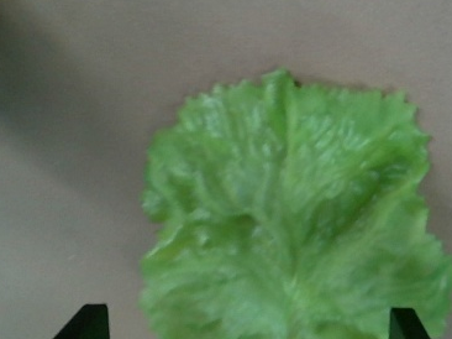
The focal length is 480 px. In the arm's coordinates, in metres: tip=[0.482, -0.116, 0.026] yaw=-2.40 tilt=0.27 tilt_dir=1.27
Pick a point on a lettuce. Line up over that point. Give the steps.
Lettuce: pixel (294, 236)
Spot straight below the gripper: (264, 293)
Error right in the image ≈ 0.012 m
Error up in the image ≈ 0.023 m
Image right, in the arm's axes = (cos(yaw), sin(yaw)) = (cos(-2.40), sin(-2.40)) = (-0.737, -0.675)
Image up, in the arm's axes = (-sin(yaw), cos(yaw)) = (0.675, -0.737)
Move = error right * image right + error up * image up = 0.012 * (-0.737, -0.675) + 0.023 * (0.675, -0.737) = (0.007, -0.025) m
Target = tip + move = (0.482, -0.116) + (0.007, -0.025) = (0.489, -0.141) m
Length of the move = sqrt(0.007^2 + (-0.025)^2) = 0.026 m
Lined up before the move (within 0.02 m)? 0.026 >= 0.02, so no
